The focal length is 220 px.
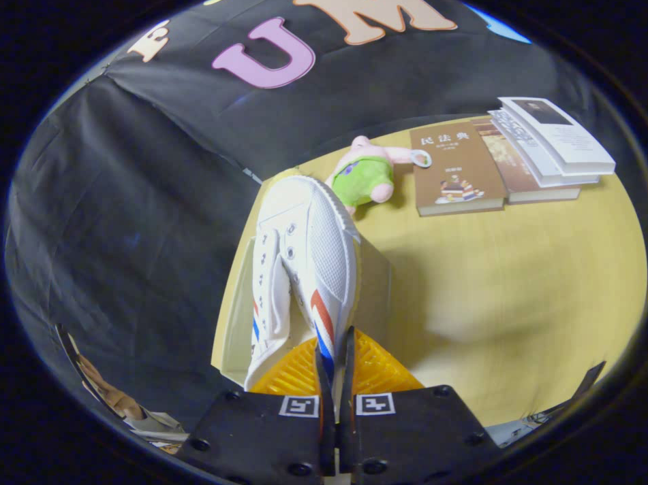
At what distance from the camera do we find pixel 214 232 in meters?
0.822

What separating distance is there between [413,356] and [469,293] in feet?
0.489

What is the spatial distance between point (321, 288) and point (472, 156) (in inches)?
17.14

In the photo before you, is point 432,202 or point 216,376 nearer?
point 432,202

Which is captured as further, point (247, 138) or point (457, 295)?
point (247, 138)

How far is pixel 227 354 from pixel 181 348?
1.758 feet

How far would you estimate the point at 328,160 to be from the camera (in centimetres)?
67.3

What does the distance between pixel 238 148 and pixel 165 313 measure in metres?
0.784

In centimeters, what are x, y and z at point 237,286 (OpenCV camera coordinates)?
(-14.3, 8.2, 34.3)

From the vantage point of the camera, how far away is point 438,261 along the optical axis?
34.4 centimetres

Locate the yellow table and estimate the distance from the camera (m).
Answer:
(508, 288), 0.251 m

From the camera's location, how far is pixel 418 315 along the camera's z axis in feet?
1.064

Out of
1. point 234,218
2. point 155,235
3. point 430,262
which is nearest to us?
point 430,262

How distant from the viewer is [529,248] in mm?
248

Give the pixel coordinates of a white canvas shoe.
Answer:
(304, 262)

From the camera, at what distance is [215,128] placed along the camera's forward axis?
2.338 ft

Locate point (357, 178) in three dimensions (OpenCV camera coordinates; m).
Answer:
(0.062, -0.140, 0.407)

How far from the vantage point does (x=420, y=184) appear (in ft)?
1.274

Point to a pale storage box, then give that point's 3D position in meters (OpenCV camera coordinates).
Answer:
(375, 282), at (0.076, 0.068, 0.319)

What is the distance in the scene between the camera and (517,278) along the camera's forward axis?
24.7 centimetres
